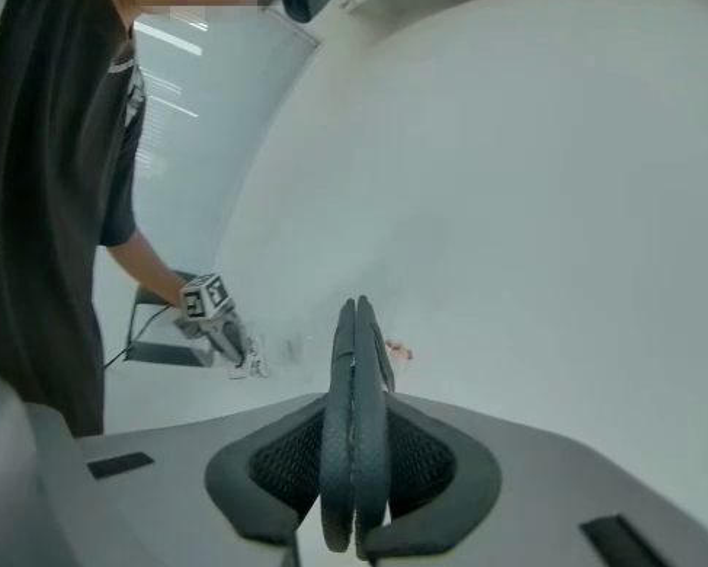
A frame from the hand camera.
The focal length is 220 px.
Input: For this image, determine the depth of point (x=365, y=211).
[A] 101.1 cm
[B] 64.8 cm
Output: [B]
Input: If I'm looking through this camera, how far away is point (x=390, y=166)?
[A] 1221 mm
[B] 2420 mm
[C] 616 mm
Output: [C]
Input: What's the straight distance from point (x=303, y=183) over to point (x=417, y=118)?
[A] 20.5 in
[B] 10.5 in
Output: [A]
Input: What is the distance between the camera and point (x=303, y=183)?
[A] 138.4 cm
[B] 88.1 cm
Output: [B]
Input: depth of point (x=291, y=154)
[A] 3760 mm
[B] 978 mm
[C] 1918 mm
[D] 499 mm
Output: [B]
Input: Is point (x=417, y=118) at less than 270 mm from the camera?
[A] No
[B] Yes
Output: [A]
